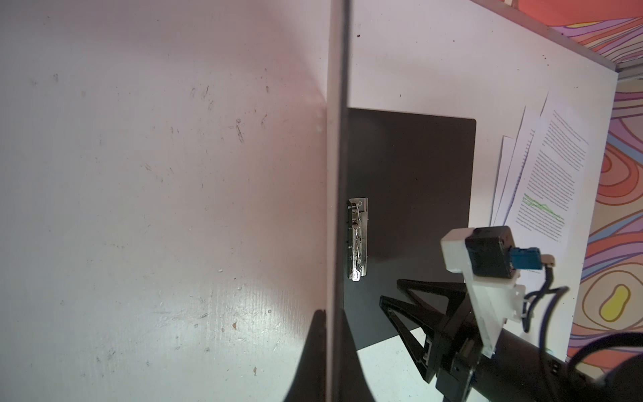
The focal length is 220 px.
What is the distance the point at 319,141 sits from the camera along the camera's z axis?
10.32 inches

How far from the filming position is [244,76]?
22.5 cm

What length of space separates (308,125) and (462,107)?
250mm

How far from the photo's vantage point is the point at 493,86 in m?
0.360

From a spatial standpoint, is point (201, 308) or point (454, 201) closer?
point (201, 308)

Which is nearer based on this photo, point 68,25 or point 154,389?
point 68,25

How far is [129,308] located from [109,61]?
0.673ft

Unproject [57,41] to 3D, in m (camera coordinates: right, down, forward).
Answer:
(-0.206, -0.114, 0.174)

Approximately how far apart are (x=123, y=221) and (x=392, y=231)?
0.984 ft

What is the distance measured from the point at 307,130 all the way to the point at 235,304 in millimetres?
198

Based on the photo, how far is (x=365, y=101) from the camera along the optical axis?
0.278 meters

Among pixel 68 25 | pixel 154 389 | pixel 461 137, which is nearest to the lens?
pixel 68 25

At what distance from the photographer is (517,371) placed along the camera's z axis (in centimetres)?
17.6

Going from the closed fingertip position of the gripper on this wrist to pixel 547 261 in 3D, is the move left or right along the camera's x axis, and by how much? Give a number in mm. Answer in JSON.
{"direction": "right", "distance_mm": 163}

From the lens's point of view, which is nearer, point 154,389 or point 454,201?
point 154,389

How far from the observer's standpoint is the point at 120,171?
19.7 centimetres

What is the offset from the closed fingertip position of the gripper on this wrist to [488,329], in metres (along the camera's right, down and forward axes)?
(0.135, 0.049, 0.088)

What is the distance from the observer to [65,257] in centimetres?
19.1

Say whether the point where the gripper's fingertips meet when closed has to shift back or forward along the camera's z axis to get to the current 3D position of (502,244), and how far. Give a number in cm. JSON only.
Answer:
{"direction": "forward", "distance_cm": 7.4}

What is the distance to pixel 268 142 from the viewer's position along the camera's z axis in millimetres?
241

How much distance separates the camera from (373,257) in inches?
12.08

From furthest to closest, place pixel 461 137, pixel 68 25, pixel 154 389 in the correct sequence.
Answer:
pixel 461 137, pixel 154 389, pixel 68 25

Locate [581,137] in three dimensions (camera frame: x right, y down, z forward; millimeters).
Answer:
(546, -120, 473)

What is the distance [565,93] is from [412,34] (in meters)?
0.383

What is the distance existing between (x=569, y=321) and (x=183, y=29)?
3.048 feet

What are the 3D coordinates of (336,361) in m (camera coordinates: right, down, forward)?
(0.004, 0.046, 0.067)

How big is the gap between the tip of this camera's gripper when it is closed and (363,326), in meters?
0.258
